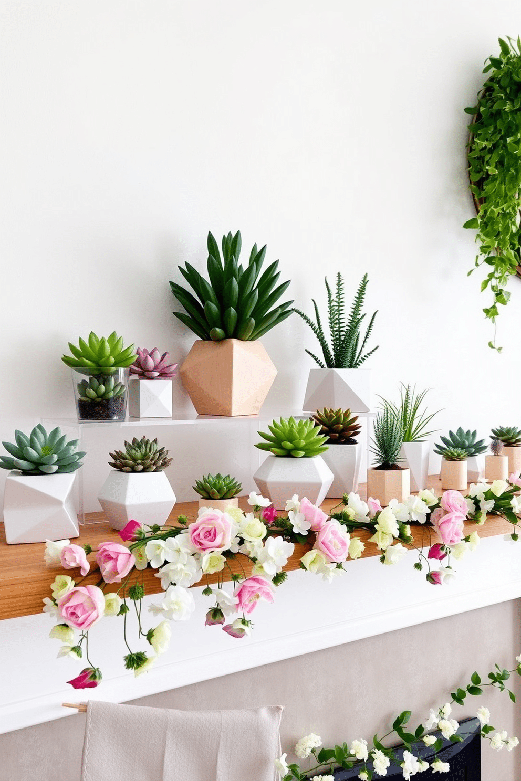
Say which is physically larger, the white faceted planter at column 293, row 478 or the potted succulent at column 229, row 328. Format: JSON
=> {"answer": "potted succulent"}
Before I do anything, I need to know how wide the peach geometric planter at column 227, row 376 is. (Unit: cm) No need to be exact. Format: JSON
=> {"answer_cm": 15}
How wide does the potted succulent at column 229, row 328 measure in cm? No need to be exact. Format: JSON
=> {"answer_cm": 18}
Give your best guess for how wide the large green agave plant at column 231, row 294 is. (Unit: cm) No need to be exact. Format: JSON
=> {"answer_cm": 19}
